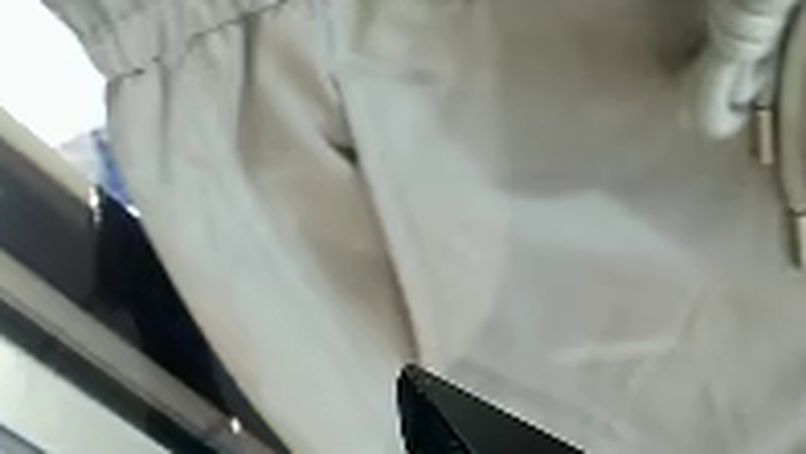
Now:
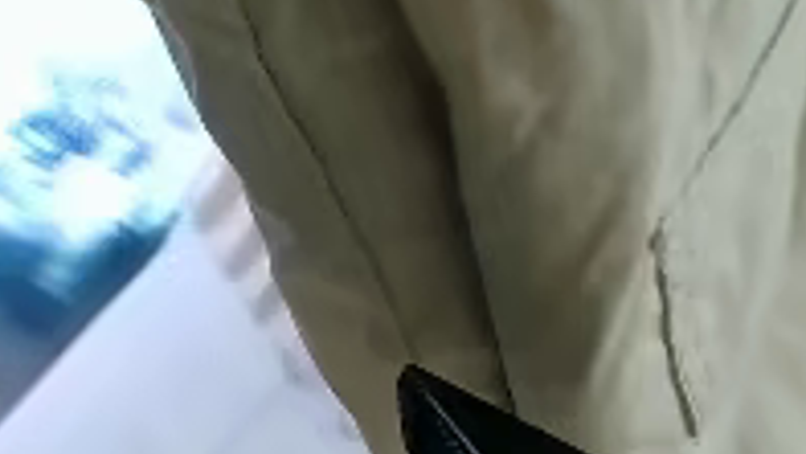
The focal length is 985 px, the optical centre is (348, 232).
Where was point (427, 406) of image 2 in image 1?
on the gripper
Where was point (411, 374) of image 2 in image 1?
on the gripper
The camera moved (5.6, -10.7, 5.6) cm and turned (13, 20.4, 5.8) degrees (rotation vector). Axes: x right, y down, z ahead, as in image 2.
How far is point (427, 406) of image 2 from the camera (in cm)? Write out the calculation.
In image 1: it moves with the camera, so can't triangulate
Depth ≈ 15.2 cm
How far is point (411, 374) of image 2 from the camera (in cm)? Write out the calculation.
In image 1: it moves with the camera, so can't triangulate
Depth ≈ 16.4 cm
